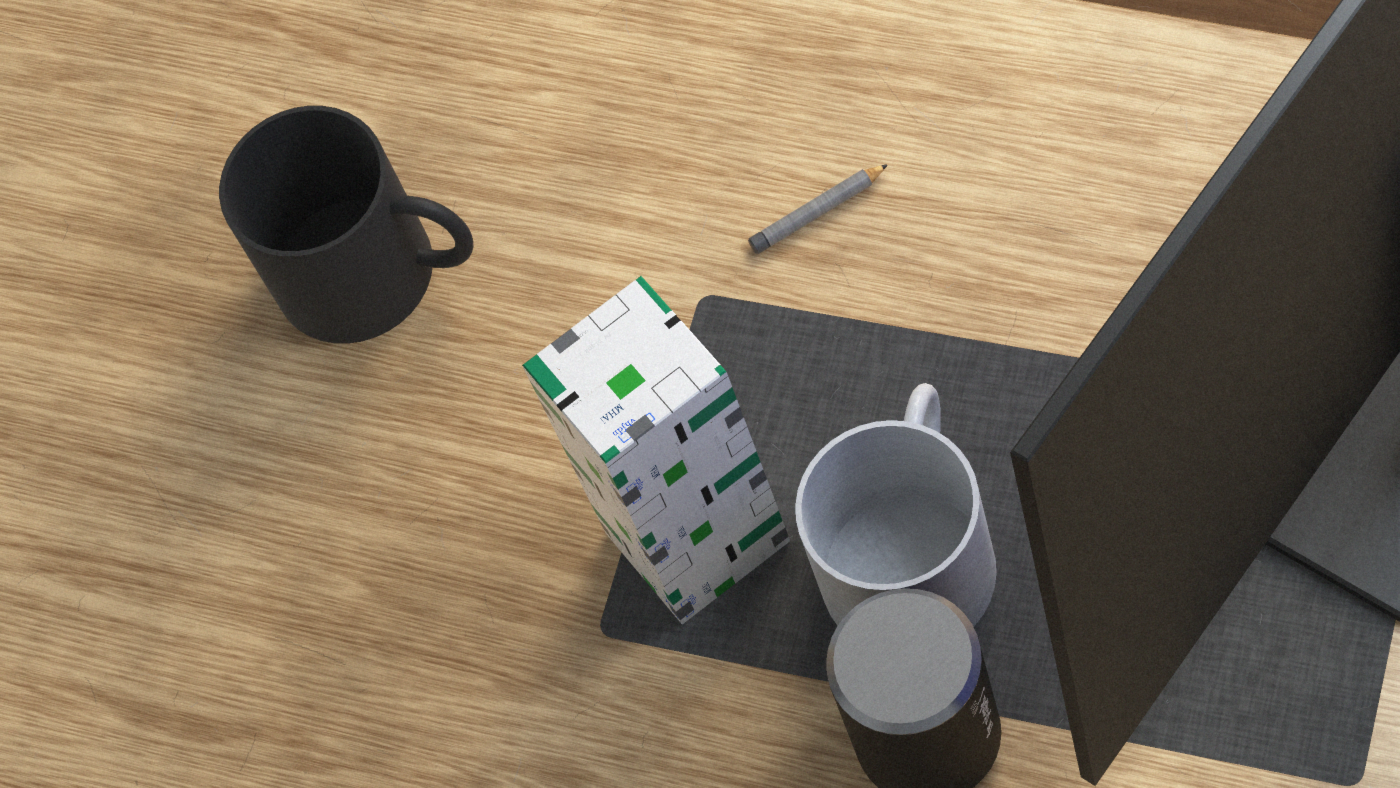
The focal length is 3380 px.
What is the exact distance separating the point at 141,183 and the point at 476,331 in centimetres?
22.8

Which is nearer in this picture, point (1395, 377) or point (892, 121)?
point (1395, 377)

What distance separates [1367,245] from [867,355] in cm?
38.2

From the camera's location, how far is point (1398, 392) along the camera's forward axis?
67.79 inches

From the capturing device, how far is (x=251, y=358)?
1.860 m

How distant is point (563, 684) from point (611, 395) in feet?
0.728

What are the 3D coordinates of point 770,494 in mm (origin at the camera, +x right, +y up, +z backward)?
(36, -51, -1700)

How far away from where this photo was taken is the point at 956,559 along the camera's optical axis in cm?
164.0

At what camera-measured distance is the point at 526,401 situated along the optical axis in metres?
1.818

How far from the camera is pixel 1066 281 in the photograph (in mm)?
1793

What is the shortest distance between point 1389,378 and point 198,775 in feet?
2.125

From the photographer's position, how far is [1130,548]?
1403 mm

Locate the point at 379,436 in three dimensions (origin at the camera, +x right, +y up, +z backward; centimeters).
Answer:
(-17.3, -2.3, -182.5)

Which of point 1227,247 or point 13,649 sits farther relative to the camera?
point 13,649

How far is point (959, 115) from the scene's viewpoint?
1.849 m

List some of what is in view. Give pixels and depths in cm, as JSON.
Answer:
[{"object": "can", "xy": [914, 691], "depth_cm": 159.0}, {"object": "box", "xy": [659, 448], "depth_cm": 158.9}]

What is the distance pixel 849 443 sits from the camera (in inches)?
66.29
